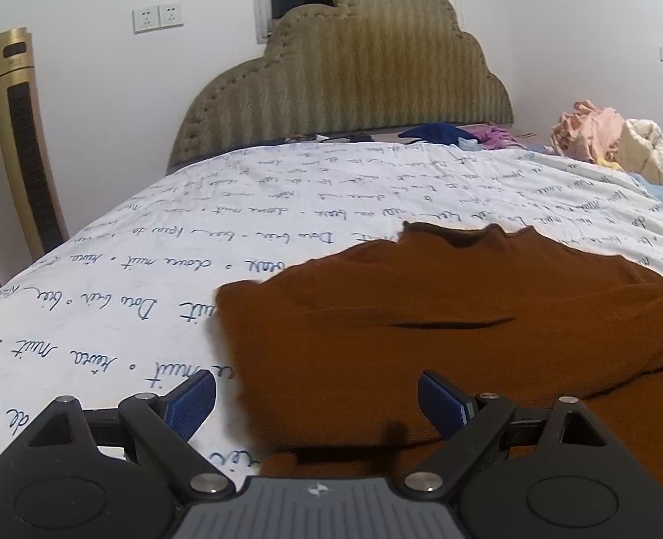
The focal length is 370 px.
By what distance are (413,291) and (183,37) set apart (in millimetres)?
1202

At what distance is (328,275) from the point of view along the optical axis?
0.31m

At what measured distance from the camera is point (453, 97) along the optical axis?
1.74 meters

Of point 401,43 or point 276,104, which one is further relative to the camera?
point 401,43

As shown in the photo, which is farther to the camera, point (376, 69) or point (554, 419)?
point (376, 69)

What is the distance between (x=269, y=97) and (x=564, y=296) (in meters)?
1.21

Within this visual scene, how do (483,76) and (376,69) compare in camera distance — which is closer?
(376,69)

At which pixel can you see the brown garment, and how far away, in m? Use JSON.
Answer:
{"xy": [444, 334], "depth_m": 0.229}

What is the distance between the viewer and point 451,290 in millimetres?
289

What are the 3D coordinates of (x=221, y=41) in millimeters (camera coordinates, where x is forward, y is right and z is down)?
(1065, -376, -809)

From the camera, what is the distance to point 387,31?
1.36 m

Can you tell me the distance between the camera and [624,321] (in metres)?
0.23

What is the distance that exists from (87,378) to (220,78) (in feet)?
3.85

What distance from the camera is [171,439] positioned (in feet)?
0.23

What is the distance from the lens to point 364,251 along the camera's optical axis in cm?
34.2

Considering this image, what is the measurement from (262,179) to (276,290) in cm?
32.8

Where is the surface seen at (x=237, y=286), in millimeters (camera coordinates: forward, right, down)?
(280, -73, 13)

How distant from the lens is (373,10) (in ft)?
4.22
